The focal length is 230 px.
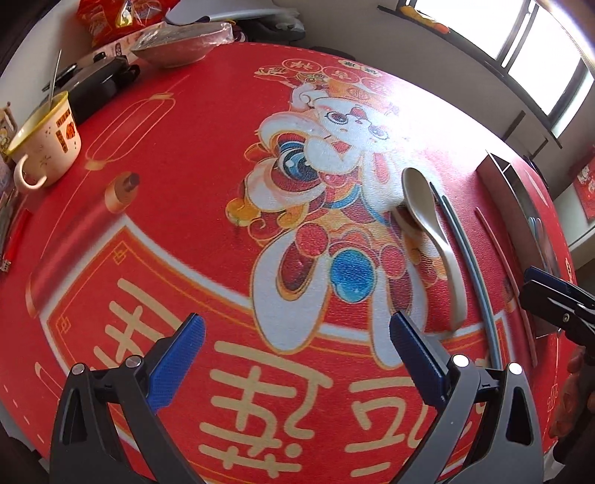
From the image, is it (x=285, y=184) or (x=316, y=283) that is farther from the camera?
(x=285, y=184)

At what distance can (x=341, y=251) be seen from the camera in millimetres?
161

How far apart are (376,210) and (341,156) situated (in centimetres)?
6.6

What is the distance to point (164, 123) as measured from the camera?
200 millimetres

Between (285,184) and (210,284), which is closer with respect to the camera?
(210,284)

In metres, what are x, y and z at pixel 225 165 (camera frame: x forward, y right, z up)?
(0.180, -0.060, 0.070)

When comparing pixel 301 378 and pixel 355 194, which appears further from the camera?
pixel 355 194

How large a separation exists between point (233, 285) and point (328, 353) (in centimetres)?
7.2

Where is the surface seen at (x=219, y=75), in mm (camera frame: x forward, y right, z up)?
(265, -116, 264)

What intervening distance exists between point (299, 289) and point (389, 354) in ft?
0.251

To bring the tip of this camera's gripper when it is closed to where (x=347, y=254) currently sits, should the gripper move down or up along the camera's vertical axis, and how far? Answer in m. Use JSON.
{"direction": "up", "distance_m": 0.030}

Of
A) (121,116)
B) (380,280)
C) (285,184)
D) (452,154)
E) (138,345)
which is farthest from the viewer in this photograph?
(452,154)

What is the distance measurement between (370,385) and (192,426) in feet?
0.375

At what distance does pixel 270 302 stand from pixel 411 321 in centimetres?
8.2

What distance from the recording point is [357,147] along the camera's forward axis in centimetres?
21.8

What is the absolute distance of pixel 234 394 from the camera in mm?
110

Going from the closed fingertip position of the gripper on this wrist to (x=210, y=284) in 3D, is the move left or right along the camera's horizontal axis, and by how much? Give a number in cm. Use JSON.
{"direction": "left", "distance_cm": 5.4}

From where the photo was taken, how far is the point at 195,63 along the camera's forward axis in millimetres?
288

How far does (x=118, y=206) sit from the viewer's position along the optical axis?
0.489ft

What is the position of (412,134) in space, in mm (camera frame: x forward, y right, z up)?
(258, 162, 156)

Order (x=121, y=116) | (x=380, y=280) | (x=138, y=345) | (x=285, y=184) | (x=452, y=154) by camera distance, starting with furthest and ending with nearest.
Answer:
(x=452, y=154), (x=121, y=116), (x=285, y=184), (x=380, y=280), (x=138, y=345)

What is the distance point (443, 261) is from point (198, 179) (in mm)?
208

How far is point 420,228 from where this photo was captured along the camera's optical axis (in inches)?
7.21

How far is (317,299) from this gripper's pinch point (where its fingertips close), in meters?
0.019

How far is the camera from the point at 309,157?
199 millimetres

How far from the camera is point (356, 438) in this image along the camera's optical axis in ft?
0.342

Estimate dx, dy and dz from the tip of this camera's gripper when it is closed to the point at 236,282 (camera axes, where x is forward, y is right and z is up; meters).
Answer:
(0.009, -0.037, 0.013)
